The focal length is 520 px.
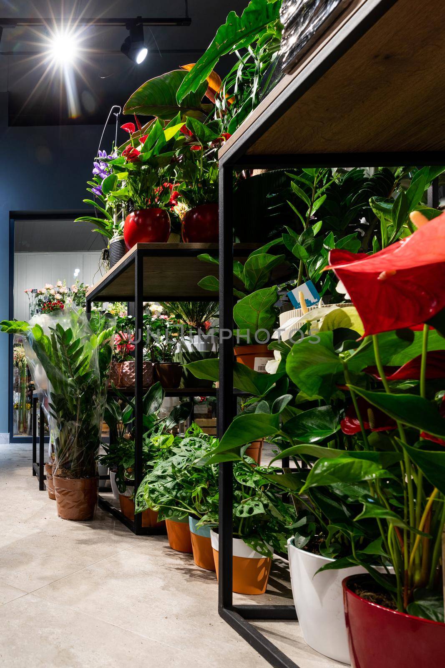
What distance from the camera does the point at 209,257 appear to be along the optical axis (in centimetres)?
151

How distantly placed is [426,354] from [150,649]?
81 cm

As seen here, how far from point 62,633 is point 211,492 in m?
0.49

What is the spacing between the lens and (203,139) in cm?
173

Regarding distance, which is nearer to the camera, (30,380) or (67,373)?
(67,373)

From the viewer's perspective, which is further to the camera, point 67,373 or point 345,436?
point 67,373

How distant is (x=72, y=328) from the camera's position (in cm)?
209

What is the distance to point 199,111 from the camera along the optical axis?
2.08 meters

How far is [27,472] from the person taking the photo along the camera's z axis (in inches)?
129

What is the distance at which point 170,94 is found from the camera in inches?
75.9

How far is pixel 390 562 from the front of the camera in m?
0.84

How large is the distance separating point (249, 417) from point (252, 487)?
2.06ft

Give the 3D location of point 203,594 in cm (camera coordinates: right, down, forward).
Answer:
(-5, 66, 132)

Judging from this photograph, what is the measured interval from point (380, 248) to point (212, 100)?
1095 millimetres

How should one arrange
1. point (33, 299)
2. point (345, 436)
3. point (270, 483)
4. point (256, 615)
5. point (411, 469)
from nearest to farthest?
1. point (411, 469)
2. point (345, 436)
3. point (256, 615)
4. point (270, 483)
5. point (33, 299)

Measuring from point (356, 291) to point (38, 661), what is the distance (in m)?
0.96

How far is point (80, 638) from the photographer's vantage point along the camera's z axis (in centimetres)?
107

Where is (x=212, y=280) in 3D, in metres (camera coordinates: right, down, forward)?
(-0.03, -0.14, 1.40)

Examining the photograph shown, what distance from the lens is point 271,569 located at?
4.98 ft

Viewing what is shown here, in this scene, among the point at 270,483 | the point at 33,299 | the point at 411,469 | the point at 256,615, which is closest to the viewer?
the point at 411,469

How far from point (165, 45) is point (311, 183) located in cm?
413

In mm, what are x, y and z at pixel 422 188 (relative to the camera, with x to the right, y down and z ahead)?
(383, -277, 994)

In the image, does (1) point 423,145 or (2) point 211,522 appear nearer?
(1) point 423,145
